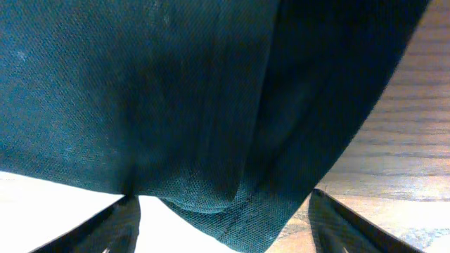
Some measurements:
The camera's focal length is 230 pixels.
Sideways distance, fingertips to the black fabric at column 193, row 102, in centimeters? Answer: Something like 1.1 cm left.
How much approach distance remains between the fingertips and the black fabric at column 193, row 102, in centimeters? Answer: It's 0.9 cm.
